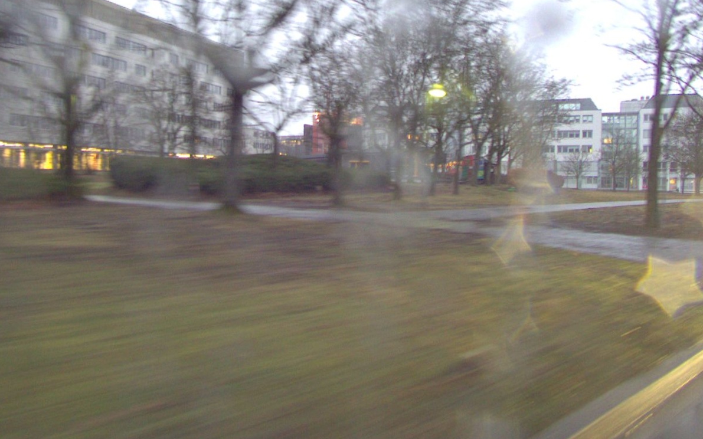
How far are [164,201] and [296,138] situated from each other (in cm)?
1842

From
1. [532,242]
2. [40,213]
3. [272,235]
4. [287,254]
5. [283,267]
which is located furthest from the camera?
[40,213]

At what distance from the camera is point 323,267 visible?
7842 millimetres

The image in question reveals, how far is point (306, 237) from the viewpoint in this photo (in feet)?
36.8

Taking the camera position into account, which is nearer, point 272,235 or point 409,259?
point 409,259

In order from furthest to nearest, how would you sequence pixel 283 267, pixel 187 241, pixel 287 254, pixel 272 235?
pixel 272 235 → pixel 187 241 → pixel 287 254 → pixel 283 267

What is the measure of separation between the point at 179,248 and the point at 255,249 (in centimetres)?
119

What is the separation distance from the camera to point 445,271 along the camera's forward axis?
8.21 meters

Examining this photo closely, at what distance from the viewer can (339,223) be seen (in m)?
14.0

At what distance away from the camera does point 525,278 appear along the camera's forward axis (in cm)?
788

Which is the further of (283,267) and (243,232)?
(243,232)

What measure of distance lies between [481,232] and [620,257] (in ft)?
12.1

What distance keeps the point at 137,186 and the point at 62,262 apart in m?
17.7

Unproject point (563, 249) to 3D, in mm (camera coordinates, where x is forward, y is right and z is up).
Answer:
(11460, 3839, -509)

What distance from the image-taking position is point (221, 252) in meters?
8.66

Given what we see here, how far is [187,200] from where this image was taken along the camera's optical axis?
2176 cm

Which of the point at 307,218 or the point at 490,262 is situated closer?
the point at 490,262

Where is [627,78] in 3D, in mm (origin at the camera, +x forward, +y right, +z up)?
(23873, 10485, 5276)

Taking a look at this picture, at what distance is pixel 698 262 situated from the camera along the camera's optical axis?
39.3ft

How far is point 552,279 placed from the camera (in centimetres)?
785

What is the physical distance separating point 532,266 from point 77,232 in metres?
7.76

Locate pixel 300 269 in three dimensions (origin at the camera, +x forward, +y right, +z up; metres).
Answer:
(7.79, -0.69, -0.63)

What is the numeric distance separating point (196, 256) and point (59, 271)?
1.96 meters
